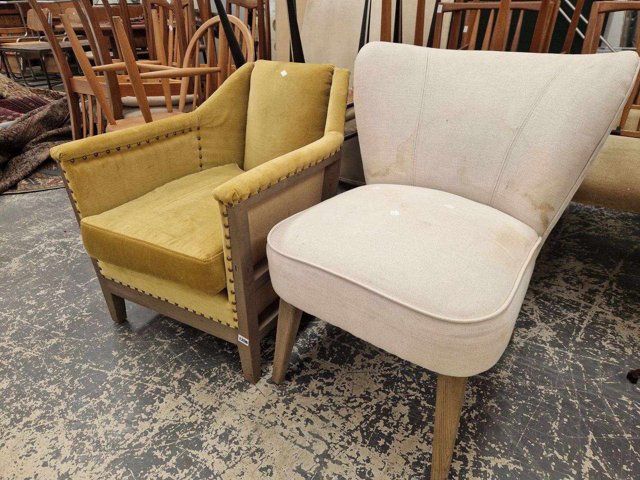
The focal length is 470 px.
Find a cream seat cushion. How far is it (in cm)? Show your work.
Pixel: (409, 273)
Edge pixels: (269, 242), (522, 296)
Span in pixels = √((522 − 269)² + (296 − 242)²) = 259 px
True span ≈ 56.8 cm
Distance = focal length × true span / span in pixels = 470 × 56.8 / 259 = 103.1 cm
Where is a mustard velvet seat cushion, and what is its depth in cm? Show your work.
Pixel: (167, 232)
Edge pixels: (85, 247), (219, 223)
Span in pixels = √((219 − 85)² + (247 − 223)²) = 136 px
True span ≈ 37.5 cm
Distance = focal length × true span / span in pixels = 470 × 37.5 / 136 = 129.6 cm
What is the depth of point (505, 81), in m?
1.192
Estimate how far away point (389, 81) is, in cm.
133.2
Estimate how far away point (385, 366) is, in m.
1.403
